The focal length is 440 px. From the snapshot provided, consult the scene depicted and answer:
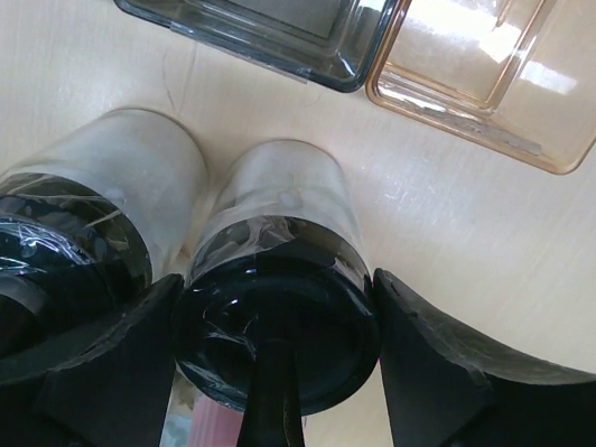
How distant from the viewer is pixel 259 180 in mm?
166

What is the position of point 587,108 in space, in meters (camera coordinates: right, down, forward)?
(0.135, -0.054, 0.205)

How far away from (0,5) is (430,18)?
183mm

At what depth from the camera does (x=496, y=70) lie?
0.197 metres

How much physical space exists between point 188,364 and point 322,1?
0.152 metres

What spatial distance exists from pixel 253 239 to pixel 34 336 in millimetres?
60

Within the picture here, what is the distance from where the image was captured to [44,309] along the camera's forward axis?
0.112 meters

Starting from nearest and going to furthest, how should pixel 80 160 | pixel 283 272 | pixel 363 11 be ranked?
pixel 283 272 < pixel 80 160 < pixel 363 11

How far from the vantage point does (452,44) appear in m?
0.193

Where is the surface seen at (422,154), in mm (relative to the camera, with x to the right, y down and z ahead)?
(60, -34, 215)

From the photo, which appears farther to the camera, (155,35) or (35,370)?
(155,35)

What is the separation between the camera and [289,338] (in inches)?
4.67

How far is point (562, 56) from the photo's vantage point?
0.195 meters

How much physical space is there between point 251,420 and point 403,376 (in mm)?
37

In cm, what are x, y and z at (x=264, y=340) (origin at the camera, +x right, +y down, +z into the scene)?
(-0.9, 3.1, 11.8)

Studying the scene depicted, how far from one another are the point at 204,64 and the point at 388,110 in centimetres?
8.6

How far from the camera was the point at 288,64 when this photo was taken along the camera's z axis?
0.627ft

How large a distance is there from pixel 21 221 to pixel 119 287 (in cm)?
3.0

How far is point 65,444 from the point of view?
7.1cm

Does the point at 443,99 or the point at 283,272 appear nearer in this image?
the point at 283,272

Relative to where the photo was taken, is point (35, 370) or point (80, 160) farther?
point (80, 160)

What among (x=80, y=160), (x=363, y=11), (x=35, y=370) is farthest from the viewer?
(x=363, y=11)

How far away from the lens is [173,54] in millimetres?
195
